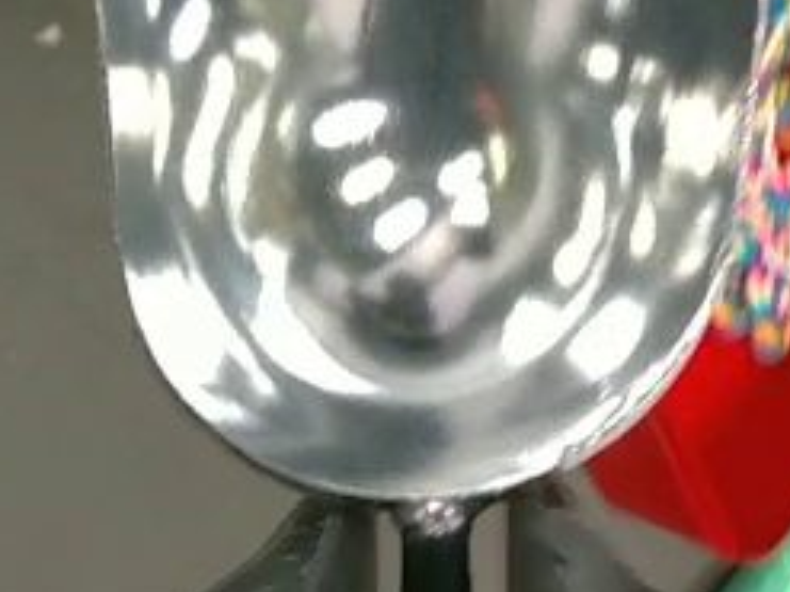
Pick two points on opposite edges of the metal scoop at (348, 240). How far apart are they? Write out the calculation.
Actual size ≈ 5.8 cm
Edge pixels: (119, 240), (724, 240)
Size in the image = 724 − 119 = 605 px
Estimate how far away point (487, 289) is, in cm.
12.1
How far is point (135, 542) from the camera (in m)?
0.340
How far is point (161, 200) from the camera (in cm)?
11.8
